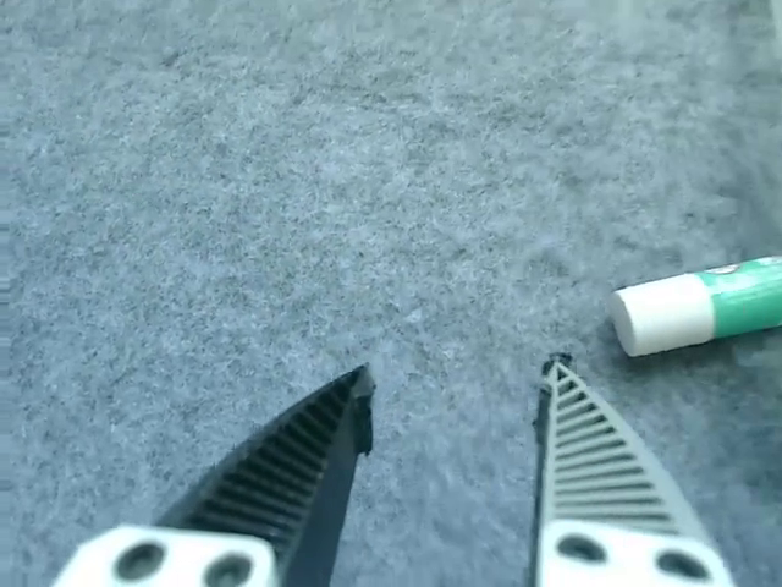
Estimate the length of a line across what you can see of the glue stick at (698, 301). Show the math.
True span ≈ 1.9 cm
Endpoints: (693, 273), (707, 340)
Apparent span = √((707 − 693)² + (340 − 273)²) = 68 px
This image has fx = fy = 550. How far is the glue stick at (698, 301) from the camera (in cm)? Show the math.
Depth = focal length × true span ÷ apparent span = 550 × 1.9 ÷ 68 = 15.4 cm
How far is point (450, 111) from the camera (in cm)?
20.7
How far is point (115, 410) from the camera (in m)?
0.194
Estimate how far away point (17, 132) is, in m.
0.248
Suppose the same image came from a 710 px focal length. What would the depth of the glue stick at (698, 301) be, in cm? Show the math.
Depth = focal length × true span ÷ apparent span = 710 × 1.9 ÷ 68 = 19.8 cm
